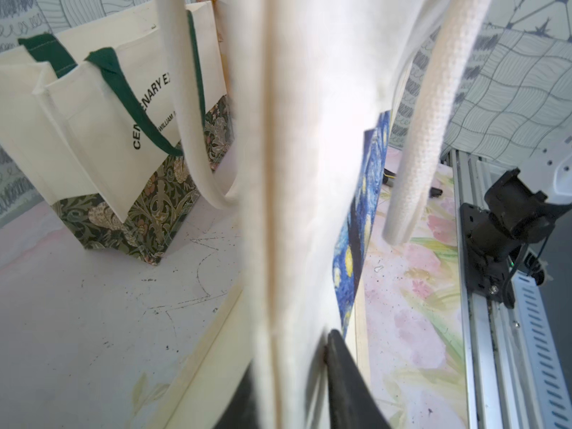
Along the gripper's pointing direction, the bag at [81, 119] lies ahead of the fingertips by 17 cm.
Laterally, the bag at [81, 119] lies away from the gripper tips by 21 cm to the left.
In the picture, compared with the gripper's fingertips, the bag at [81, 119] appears higher.
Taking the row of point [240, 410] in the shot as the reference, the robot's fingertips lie above it.
